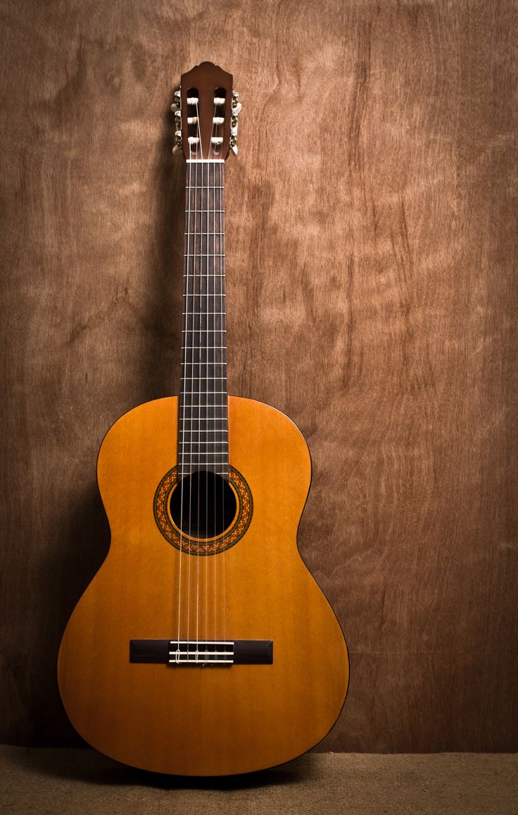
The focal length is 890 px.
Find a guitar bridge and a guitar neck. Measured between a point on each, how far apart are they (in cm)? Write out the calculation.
Guitar bridge: at (203, 651), depth: about 114.2 cm
Guitar neck: at (205, 323), depth: about 121.7 cm
Difference across the image: about 42.7 cm
Depth difference = 121.7 - 114.2 = 7.5 cm
Distance = sqrt(difference across the image^2 + depth difference^2) = sqrt(42.7^2 + 7.5^2) = 43.4 cm
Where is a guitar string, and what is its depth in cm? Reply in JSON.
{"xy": [198, 383], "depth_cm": 119.8}
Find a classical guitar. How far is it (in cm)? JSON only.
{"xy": [205, 541], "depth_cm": 116.8}
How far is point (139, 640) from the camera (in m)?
1.142
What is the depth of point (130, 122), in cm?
137.2
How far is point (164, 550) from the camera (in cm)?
116.6
